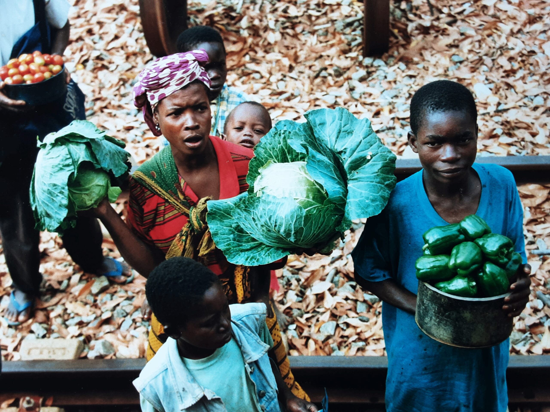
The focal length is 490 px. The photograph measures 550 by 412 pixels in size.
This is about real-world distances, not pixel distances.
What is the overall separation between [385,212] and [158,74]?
1.29 metres

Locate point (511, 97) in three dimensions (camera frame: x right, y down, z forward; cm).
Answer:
(295, -135, 609)

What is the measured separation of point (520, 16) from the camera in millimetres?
7145

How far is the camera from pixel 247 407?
7.53 ft

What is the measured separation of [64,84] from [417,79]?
14.9 ft

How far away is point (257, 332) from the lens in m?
2.41

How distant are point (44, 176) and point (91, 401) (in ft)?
6.67

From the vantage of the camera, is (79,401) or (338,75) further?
(338,75)

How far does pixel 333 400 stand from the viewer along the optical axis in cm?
343

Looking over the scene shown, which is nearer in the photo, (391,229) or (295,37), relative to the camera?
(391,229)

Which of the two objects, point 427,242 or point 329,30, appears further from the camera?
point 329,30

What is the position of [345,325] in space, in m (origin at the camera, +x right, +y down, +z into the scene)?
(0.59, 1.00, 4.09)

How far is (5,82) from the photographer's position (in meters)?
3.44

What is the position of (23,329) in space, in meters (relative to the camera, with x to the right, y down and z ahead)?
(-2.23, 1.10, 4.33)

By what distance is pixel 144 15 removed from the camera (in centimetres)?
632

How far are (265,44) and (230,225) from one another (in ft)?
18.4

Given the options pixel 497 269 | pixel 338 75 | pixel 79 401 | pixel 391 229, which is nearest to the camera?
pixel 497 269

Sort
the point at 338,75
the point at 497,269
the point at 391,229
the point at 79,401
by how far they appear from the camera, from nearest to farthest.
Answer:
the point at 497,269
the point at 391,229
the point at 79,401
the point at 338,75

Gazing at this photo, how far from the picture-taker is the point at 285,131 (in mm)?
2348

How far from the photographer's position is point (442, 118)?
204 centimetres

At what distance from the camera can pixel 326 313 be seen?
4.20 metres

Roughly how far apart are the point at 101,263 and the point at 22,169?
117 cm

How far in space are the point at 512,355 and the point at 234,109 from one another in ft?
8.58
